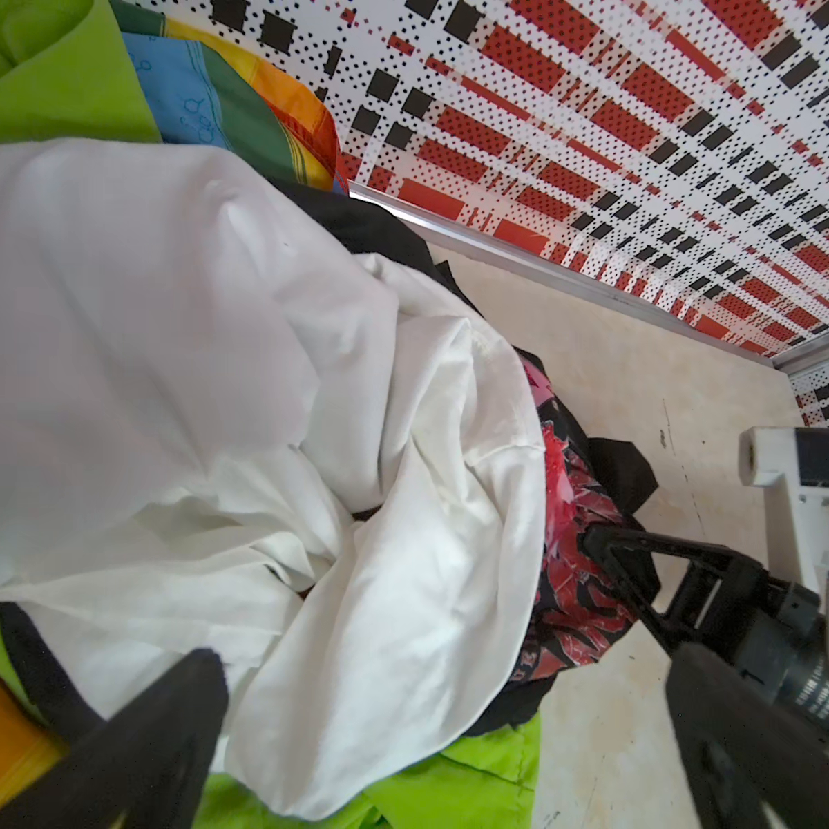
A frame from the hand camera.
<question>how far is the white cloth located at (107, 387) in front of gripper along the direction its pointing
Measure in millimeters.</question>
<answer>80 millimeters</answer>
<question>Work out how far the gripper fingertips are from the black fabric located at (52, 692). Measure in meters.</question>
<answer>0.172 meters</answer>
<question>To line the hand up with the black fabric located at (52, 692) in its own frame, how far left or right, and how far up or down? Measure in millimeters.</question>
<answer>145 millimeters left, then 78 millimeters down</answer>
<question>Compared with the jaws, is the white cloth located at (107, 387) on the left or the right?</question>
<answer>left</answer>
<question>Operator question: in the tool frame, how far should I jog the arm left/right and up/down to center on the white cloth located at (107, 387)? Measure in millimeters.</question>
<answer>110 millimeters left, then 25 millimeters up</answer>
